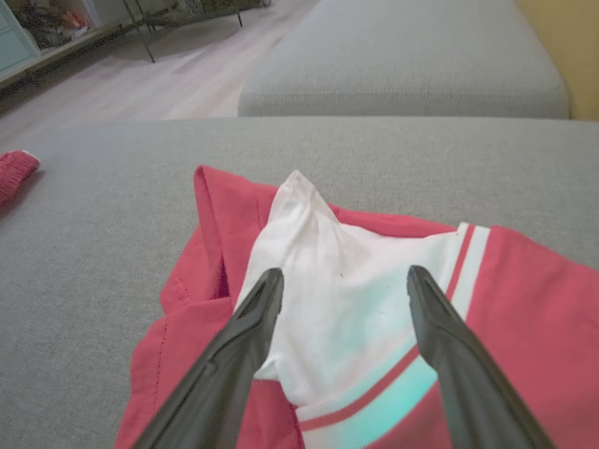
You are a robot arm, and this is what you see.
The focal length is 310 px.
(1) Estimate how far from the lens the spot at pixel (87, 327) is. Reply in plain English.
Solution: From where the picture was taken, the spot at pixel (87, 327) is about 209 mm away.
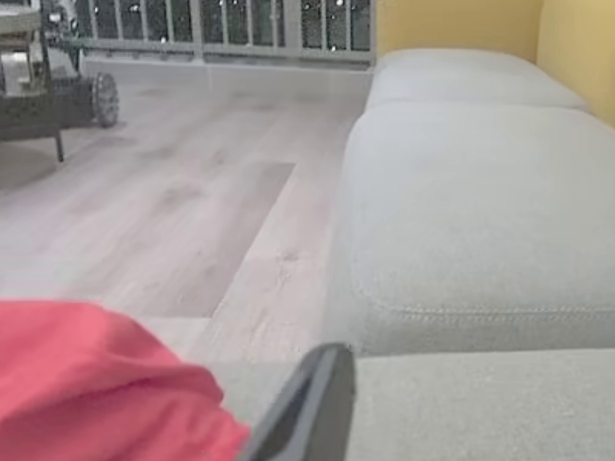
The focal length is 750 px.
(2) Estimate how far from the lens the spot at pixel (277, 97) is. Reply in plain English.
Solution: From where the picture was taken, the spot at pixel (277, 97) is about 3916 mm away.
